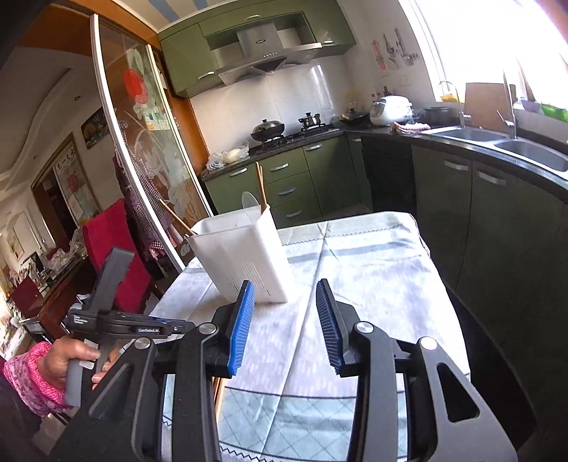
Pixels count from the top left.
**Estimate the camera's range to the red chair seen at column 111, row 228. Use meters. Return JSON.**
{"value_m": 0.914}

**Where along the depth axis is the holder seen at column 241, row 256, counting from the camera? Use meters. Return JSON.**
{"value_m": 0.318}

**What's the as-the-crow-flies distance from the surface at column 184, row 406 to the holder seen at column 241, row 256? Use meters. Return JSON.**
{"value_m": 0.279}

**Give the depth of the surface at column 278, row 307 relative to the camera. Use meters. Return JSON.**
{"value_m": 0.356}

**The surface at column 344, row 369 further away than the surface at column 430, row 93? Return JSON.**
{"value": false}

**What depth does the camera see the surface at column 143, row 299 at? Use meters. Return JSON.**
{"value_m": 1.115}

